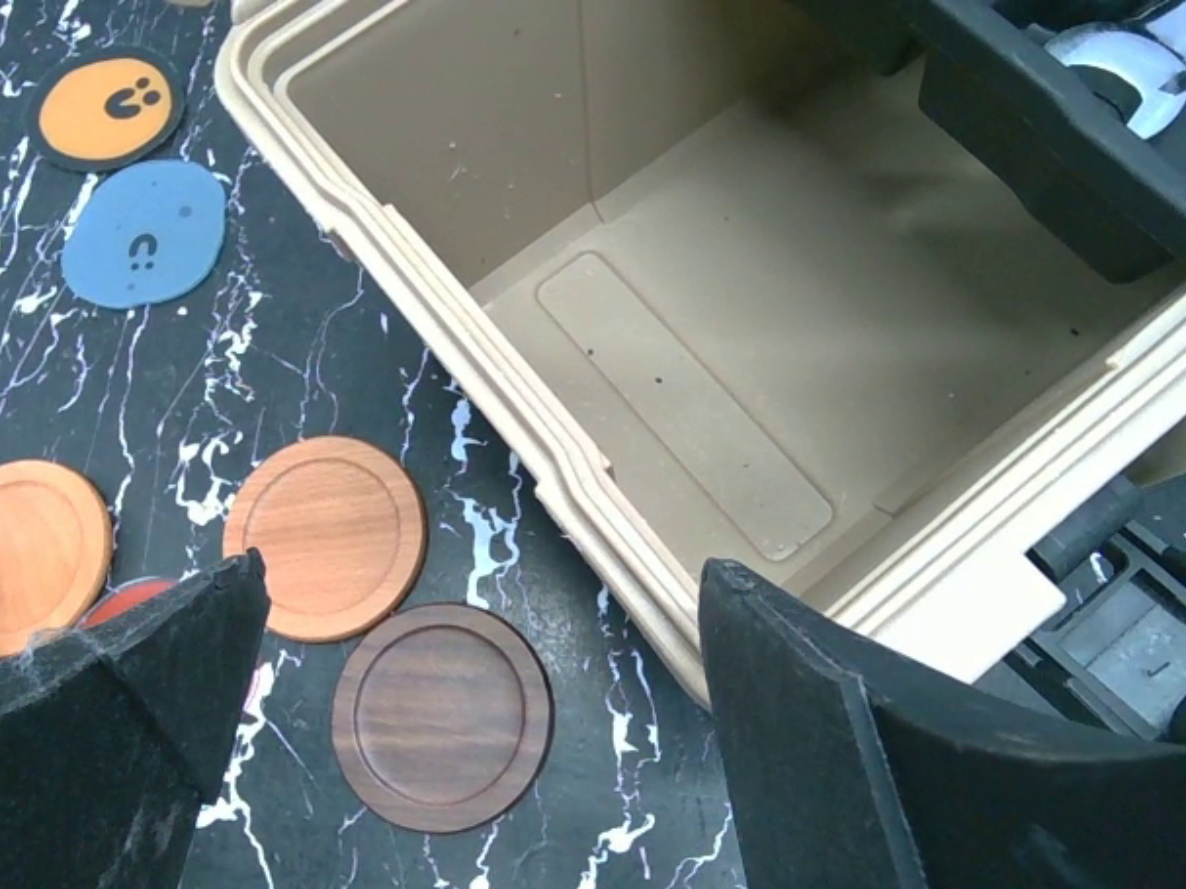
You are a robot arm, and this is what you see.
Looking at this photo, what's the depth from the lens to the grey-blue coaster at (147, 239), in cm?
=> 42.6 centimeters
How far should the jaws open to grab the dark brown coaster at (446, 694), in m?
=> 0.088 meters
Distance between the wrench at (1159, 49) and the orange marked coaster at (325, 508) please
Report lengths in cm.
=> 33.0 centimeters
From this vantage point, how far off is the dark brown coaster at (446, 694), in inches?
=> 13.4 inches
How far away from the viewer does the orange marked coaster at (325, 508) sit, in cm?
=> 36.8 centimeters
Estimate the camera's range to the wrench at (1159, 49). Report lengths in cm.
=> 24.7 centimeters
